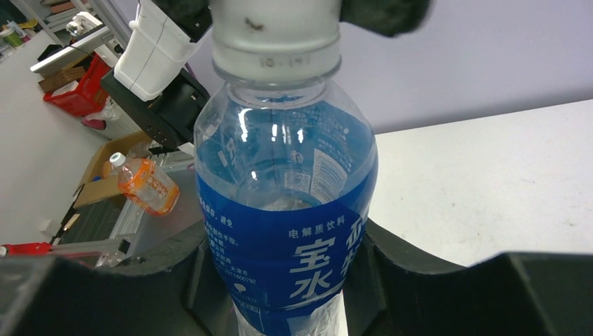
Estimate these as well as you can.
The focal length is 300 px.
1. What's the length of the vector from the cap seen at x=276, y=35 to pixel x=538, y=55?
75.3 cm
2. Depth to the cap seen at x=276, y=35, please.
6.4 cm
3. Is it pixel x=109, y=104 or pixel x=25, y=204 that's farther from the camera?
Pixel x=109, y=104
